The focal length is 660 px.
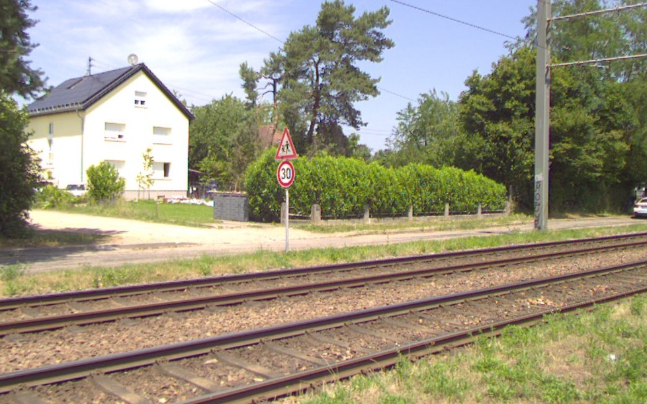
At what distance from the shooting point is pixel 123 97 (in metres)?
51.2

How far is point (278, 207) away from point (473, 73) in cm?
1813

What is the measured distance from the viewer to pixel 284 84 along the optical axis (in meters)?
56.4

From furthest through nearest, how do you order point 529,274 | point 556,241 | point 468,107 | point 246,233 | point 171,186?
1. point 171,186
2. point 468,107
3. point 246,233
4. point 556,241
5. point 529,274

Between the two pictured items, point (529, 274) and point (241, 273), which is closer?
point (241, 273)

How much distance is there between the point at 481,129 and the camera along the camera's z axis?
133ft

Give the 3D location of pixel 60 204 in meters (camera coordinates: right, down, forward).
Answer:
(-14.53, 0.16, 35.00)

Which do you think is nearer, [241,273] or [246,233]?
[241,273]

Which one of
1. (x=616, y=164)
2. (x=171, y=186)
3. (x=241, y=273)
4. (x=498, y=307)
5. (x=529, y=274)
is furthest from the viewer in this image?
(x=171, y=186)

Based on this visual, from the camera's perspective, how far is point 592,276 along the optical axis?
13.8 m

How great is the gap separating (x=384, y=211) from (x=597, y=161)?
1746cm

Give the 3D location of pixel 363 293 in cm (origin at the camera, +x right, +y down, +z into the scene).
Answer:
(64, 148, 1122)

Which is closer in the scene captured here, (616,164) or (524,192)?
(524,192)

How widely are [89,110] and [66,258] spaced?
36.5m

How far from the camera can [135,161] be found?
52.2 metres

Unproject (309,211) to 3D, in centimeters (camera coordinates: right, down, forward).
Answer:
(-63, 37, 2736)

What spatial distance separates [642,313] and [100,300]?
7237 mm

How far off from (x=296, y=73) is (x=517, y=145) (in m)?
22.9

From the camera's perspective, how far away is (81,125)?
48937 mm

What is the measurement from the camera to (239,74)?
188ft

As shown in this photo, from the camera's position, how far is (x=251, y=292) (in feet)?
33.2

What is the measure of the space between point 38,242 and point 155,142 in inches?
1461

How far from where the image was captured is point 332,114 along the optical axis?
5384 cm
